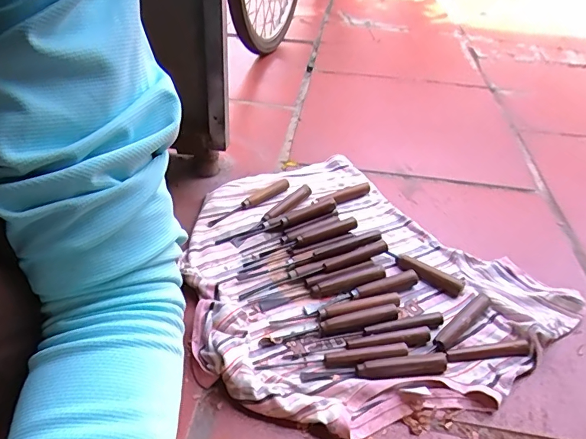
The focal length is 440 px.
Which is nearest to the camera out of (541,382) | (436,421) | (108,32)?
(108,32)

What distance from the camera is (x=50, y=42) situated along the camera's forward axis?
0.154 meters

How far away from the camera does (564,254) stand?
81.6cm

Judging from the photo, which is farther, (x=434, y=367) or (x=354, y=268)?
(x=354, y=268)

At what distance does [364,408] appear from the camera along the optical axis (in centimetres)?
51.1

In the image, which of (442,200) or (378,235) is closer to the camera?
(378,235)

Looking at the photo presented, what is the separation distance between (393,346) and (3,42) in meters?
0.531

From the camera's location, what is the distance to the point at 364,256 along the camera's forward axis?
699mm

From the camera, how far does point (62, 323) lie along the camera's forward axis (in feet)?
0.604

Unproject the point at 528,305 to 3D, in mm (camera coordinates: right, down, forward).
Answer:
(347, 128, 675)

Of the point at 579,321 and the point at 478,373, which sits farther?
the point at 579,321

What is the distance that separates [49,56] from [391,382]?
0.497 metres

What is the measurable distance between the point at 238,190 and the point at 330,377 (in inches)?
16.78

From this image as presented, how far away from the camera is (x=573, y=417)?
53.8cm

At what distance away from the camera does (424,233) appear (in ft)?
2.542

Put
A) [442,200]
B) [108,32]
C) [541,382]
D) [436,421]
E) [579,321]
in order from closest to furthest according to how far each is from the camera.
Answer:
1. [108,32]
2. [436,421]
3. [541,382]
4. [579,321]
5. [442,200]

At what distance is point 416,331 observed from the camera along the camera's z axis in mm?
591

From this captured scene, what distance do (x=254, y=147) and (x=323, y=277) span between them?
0.479 metres

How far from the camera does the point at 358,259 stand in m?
0.695

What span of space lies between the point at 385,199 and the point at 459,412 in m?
0.426

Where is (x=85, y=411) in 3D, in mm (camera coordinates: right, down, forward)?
(-75, 70, 155)

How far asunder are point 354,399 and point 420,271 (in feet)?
0.808

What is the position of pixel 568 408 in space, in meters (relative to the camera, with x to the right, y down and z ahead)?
(0.327, 0.225, 0.548)
